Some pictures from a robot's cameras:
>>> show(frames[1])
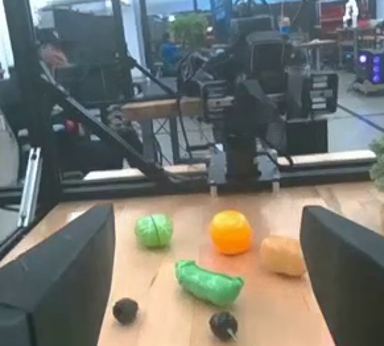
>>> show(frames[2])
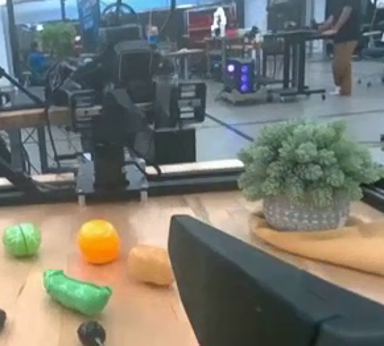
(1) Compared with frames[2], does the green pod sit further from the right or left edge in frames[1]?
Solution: Left
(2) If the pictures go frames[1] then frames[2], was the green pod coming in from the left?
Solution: No
